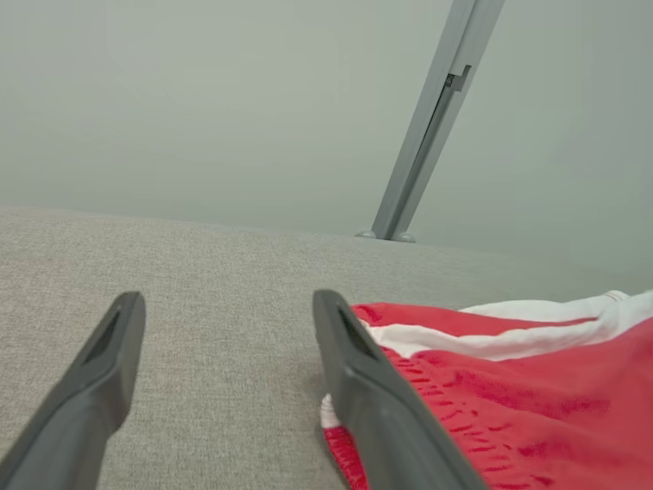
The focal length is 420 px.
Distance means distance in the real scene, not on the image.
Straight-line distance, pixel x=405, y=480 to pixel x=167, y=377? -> 15.6 cm.
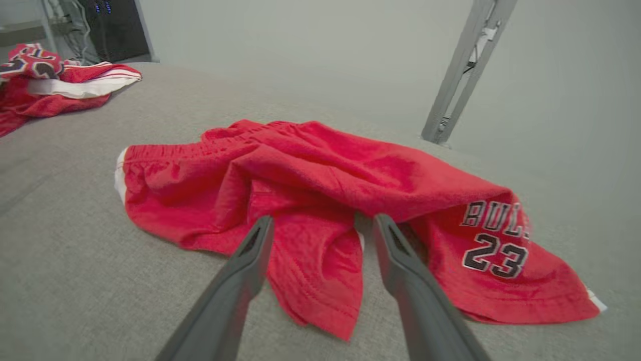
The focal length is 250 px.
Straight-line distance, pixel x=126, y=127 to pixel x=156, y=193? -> 17.4 cm.
